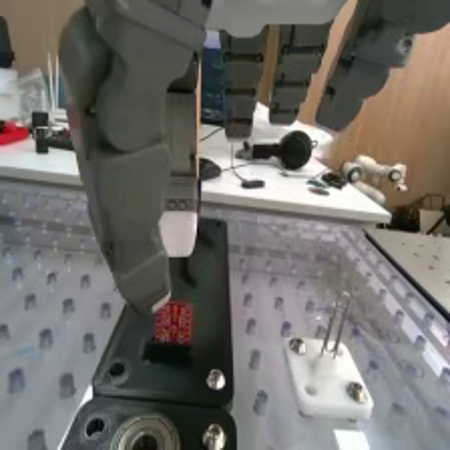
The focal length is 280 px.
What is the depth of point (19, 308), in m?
0.171
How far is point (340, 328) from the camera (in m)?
0.148
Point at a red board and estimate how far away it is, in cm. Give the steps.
Pixel: (173, 322)
Edge pixels: (157, 323), (191, 323)
Size in the image = 191 - 157 = 34 px
Actual size: about 1.8 cm
Distance from the camera = focal length * actual size / size in the image = 280 * 1.8 / 34 = 14.8 cm
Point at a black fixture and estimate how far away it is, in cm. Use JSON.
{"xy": [205, 346], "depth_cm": 15.3}
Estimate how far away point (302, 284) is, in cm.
23.6
